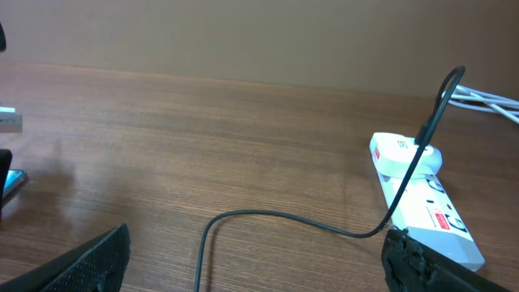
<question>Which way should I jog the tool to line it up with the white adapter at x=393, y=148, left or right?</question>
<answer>right</answer>
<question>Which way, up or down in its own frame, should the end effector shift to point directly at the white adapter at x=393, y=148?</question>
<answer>down</answer>
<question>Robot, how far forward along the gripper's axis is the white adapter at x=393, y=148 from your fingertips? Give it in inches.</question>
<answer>8.0</answer>
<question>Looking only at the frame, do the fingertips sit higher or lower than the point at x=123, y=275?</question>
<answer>higher</answer>
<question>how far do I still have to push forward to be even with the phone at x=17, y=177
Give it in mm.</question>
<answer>187</answer>
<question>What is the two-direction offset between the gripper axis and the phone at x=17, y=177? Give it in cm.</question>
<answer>left 28.1, down 8.9</answer>
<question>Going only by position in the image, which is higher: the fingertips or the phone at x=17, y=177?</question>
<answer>the phone at x=17, y=177</answer>
